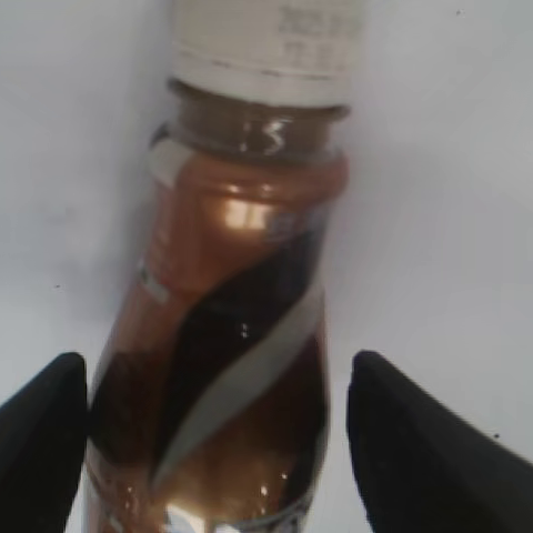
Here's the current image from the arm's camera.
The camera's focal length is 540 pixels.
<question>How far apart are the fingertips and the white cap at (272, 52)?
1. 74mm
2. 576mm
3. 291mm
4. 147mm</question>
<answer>1.</answer>
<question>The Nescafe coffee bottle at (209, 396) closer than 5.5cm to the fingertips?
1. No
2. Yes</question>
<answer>2.</answer>
